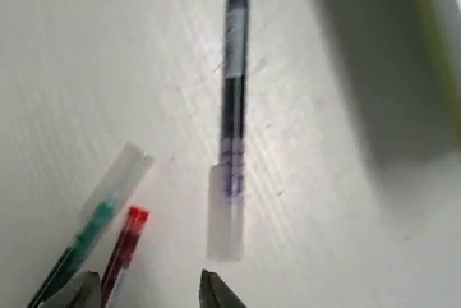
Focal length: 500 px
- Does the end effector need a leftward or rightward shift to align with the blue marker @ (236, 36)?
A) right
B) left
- A)
